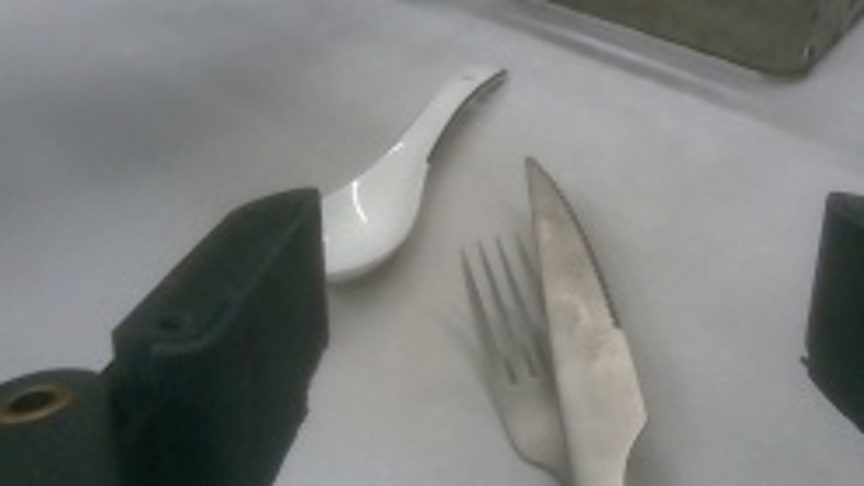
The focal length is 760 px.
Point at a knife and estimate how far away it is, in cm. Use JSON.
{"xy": [589, 354], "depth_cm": 19.3}
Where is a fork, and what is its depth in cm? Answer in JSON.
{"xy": [512, 330], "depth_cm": 22.3}
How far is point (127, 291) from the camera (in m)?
0.262
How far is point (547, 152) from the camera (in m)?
0.278
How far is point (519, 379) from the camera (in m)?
0.210
